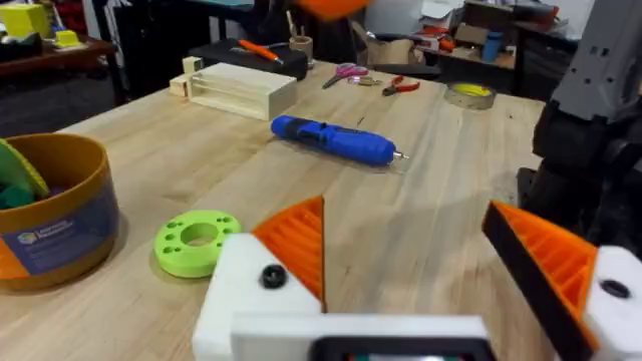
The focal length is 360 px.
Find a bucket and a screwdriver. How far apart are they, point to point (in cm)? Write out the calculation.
Bucket: at (50, 221), depth: about 29.5 cm
Screwdriver: at (336, 140), depth: about 55.1 cm
Offset in the image plane: about 26.2 cm
Depth offset = 55.1 - 29.5 = 25.6 cm
Total distance = sqrt(offset in the image plane^2 + depth offset^2) = sqrt(26.2^2 + 25.6^2) = 36.6 cm
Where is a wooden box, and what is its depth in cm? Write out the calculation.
Position in the image: (236, 89)
Edge pixels: (187, 80), (294, 102)
Size in pixels = sqrt((294 - 187)^2 + (102 - 80)^2) = 109 px
Physical size: about 21.4 cm
Distance from the camera = focal length * physical size / size in pixels = 360 * 21.4 / 109 = 70.7 cm
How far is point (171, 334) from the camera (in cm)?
30.4
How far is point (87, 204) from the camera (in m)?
0.317
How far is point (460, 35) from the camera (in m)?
2.383
